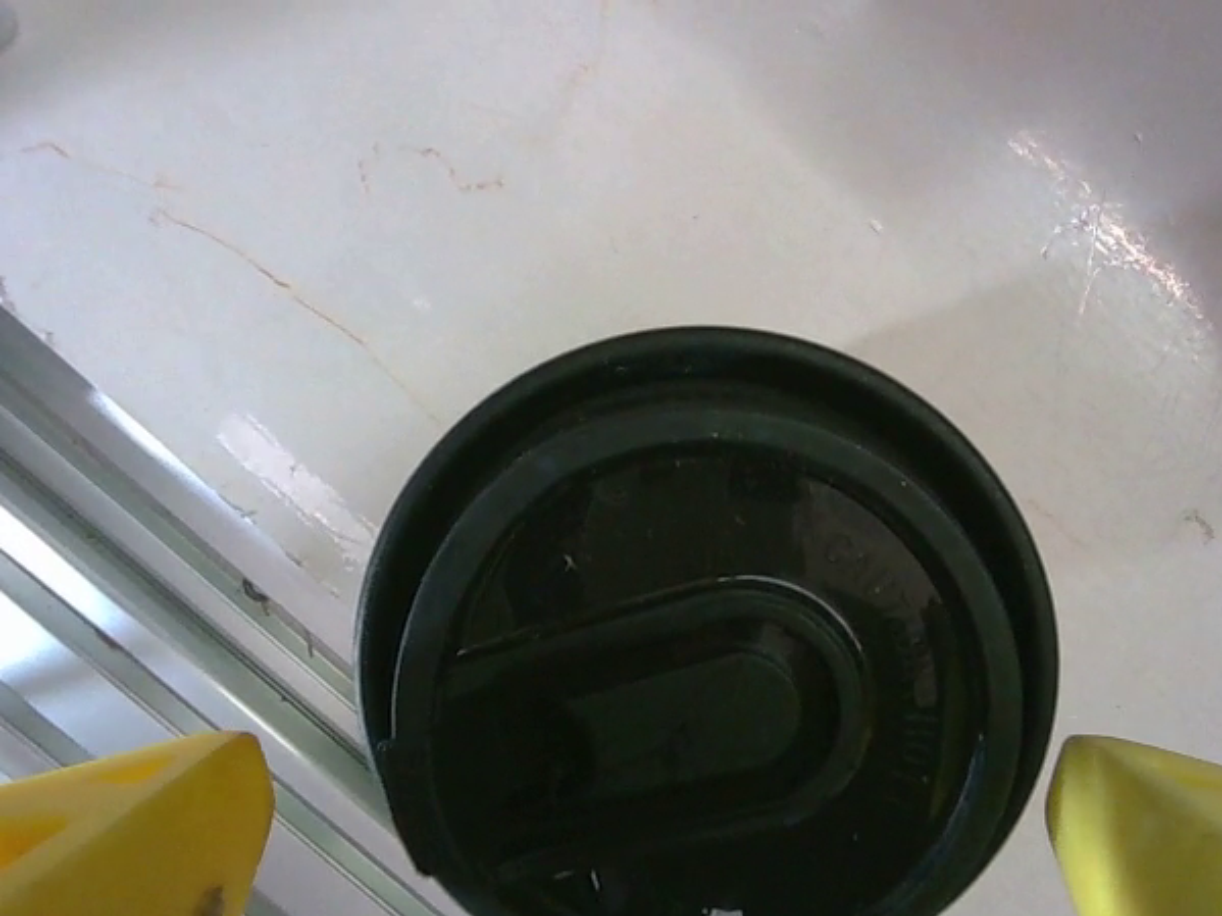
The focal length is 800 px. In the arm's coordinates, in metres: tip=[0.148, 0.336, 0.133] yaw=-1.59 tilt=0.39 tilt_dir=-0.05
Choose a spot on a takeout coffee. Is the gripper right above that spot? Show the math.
Takeout coffee: at (704, 664)
Spot straight below the gripper: (658, 732)
Gap right in the image ≈ 0.007 m
Gap up in the image ≈ 0.010 m
Image right, in the arm's axes = (cos(yaw), sin(yaw)) = (cos(-1.59), sin(-1.59)) = (-0.019, -1.000)
Image up, in the arm's axes = (-sin(yaw), cos(yaw)) = (1.000, -0.019)
Move = gap right · image right + gap up · image up = 0.007 · (-0.019, -1.000) + 0.010 · (1.000, -0.019) = (0.010, -0.007) m
Target = tip + move = (0.148, 0.336) + (0.010, -0.007) = (0.158, 0.329) m
Length of the move = √(0.010² + (-0.007)²) = 0.012 m
Lined up (within 0.02 m)? 0.012 < 0.02, so yes
